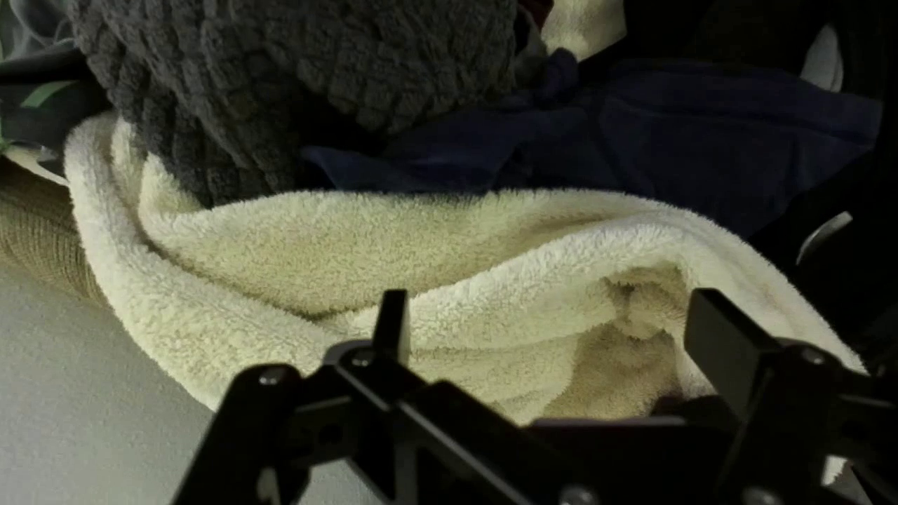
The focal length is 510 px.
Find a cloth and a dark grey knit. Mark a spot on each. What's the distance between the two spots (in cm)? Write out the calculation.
Cloth: at (550, 275), depth ≈ 22.6 cm
Dark grey knit: at (244, 79), depth ≈ 20.0 cm
Offset across the image ≈ 14.6 cm
Depth offset = 22.6 - 20.0 = 2.6 cm
Straight-line distance = √(offset across the image² + depth offset²) = √(14.6² + 2.6²) = 14.8 cm
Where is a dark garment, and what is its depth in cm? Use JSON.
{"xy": [706, 137], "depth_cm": 28.0}
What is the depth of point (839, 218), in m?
0.300
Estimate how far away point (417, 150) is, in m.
0.211
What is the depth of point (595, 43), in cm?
31.4
